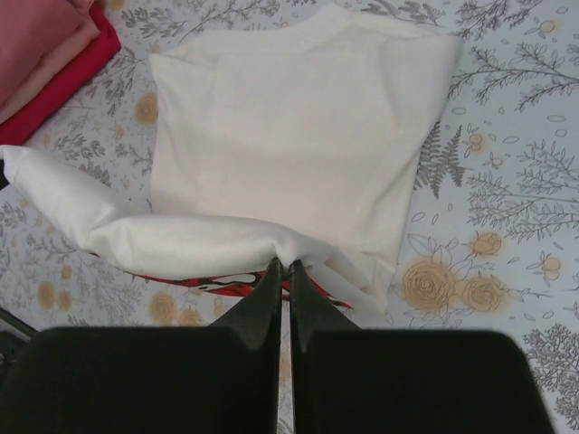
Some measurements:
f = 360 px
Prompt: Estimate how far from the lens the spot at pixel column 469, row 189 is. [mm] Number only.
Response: 283

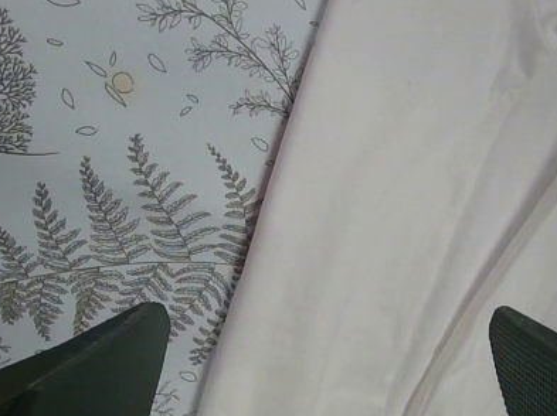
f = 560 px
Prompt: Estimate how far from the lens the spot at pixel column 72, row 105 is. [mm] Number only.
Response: 202

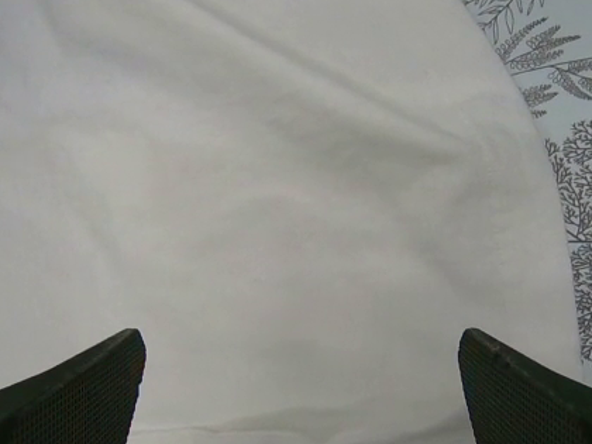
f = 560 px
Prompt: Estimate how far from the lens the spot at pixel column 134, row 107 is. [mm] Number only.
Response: 262

